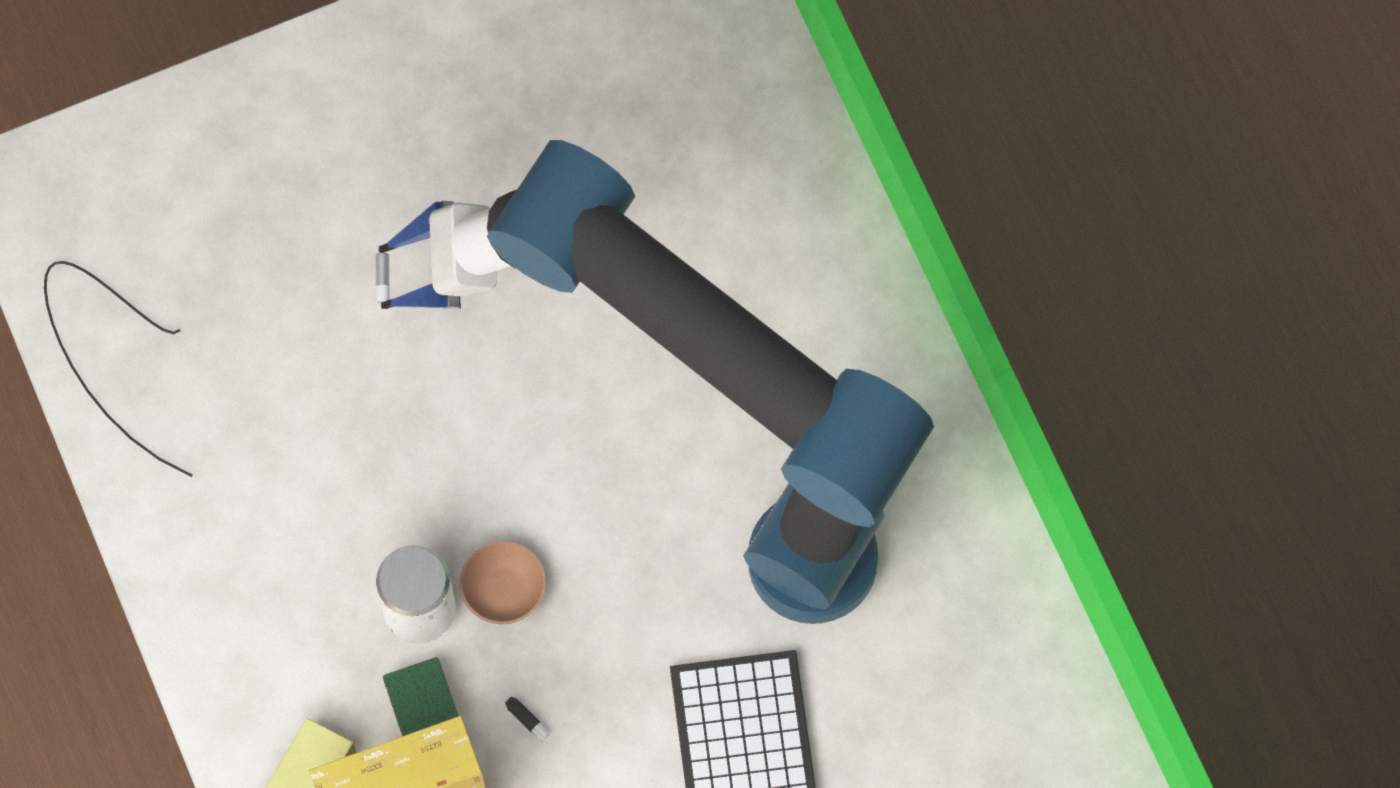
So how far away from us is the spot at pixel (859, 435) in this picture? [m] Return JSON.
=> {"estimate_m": 4.09}
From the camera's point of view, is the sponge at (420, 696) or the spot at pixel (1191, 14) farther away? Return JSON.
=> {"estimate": "spot at pixel (1191, 14)"}
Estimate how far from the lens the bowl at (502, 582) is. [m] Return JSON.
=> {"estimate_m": 4.56}
